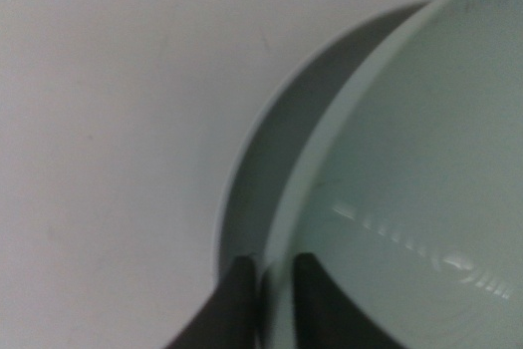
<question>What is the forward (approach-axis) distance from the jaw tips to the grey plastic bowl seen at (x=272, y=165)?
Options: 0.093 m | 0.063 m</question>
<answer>0.063 m</answer>
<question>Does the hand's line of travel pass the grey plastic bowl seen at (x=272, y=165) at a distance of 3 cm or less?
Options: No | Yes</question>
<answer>Yes</answer>
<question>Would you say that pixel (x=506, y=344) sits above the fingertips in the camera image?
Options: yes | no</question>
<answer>no</answer>
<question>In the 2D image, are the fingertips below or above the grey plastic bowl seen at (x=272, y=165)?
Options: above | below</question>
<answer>below</answer>
